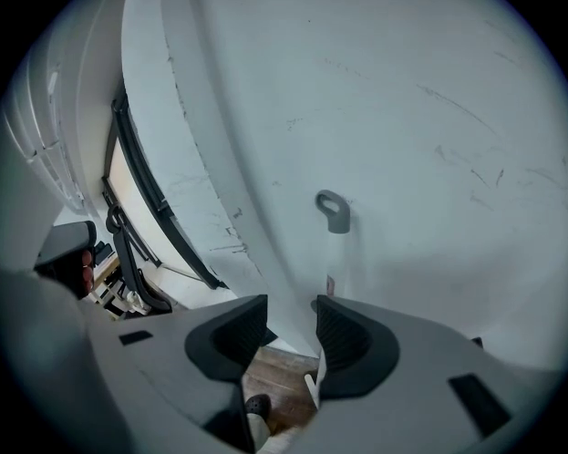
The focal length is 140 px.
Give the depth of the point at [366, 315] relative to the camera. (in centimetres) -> 6.4 cm
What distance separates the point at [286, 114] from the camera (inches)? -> 4.0 in
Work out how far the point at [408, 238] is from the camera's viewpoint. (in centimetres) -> 12.3 cm
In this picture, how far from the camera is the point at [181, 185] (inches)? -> 5.2 in
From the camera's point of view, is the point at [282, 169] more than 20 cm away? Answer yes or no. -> no
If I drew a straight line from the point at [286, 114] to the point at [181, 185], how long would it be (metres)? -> 0.131 m
